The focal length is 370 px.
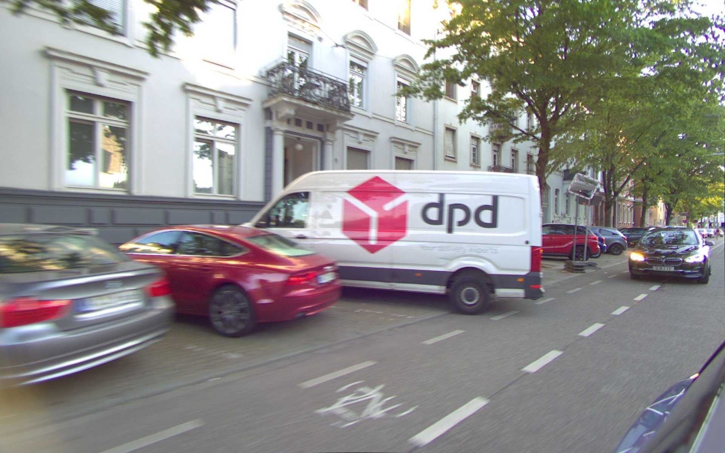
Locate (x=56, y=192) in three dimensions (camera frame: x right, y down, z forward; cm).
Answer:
(-651, -62, 812)

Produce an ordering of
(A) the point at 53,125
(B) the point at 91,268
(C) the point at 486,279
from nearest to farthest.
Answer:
1. (B) the point at 91,268
2. (C) the point at 486,279
3. (A) the point at 53,125

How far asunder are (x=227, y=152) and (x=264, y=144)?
113 centimetres

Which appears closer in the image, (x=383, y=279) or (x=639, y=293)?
(x=383, y=279)

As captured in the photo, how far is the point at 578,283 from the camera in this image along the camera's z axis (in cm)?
1033

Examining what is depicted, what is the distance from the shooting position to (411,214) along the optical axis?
7.07 meters

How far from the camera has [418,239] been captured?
22.9 ft

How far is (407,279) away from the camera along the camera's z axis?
701 centimetres

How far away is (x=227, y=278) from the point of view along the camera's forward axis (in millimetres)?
5032

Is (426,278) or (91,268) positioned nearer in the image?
(91,268)

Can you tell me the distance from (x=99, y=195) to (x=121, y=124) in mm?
1836

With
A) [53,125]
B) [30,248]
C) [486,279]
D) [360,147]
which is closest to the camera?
[30,248]

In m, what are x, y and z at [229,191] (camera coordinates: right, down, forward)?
(-3.96, -0.92, 11.55)

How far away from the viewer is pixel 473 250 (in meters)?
6.78

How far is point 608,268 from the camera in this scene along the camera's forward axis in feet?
46.1

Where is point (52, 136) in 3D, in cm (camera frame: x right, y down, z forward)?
(-668, -181, 821)

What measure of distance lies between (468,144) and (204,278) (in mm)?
17857

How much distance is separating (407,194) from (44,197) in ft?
25.3

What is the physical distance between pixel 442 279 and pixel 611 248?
18283mm

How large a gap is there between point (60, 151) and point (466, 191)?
34.6 ft

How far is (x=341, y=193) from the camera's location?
742 cm

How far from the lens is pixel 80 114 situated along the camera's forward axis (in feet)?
28.6

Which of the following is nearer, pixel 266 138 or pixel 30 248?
pixel 30 248
